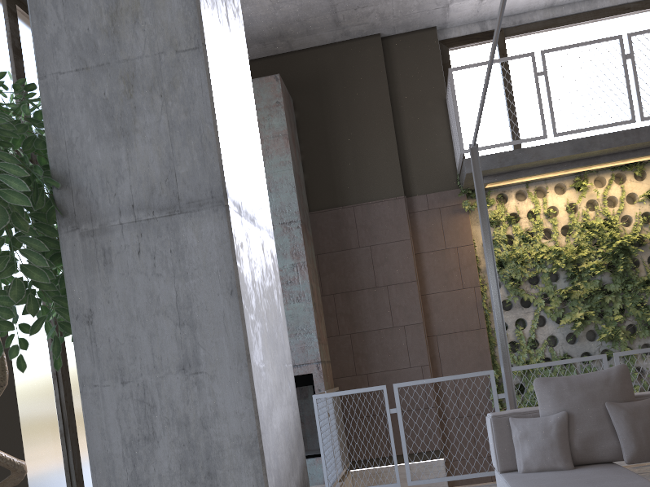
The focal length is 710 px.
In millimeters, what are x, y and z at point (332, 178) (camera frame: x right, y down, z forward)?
(93, -764, 8818)

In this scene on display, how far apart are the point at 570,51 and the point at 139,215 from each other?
8319mm

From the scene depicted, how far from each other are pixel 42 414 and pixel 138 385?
3.57 metres

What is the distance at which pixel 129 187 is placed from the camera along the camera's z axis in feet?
5.44

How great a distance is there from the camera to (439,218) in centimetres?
867

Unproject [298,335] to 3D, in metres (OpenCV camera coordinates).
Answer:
(-0.29, 1.01, 7.75)

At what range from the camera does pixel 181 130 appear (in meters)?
1.66

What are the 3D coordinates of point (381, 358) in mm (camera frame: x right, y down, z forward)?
(672, 1362, 8379)

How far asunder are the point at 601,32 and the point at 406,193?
2.98m

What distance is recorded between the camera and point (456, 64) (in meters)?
9.10

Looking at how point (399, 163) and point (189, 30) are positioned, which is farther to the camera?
point (399, 163)

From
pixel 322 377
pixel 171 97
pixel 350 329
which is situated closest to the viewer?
pixel 171 97

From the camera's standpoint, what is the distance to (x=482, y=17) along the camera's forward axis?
902 centimetres

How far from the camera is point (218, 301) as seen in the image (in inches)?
62.5

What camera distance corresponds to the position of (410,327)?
8.39 meters

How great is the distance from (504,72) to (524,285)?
257 centimetres

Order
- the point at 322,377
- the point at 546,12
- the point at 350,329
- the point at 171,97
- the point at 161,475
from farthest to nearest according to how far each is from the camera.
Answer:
1. the point at 546,12
2. the point at 350,329
3. the point at 322,377
4. the point at 171,97
5. the point at 161,475

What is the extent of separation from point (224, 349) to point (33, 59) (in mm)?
4888

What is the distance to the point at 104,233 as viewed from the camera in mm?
1651

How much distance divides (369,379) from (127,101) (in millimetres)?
7005

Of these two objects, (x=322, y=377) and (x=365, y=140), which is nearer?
(x=322, y=377)

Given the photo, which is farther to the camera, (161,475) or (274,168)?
(274,168)

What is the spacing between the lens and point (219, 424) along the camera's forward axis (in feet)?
5.07
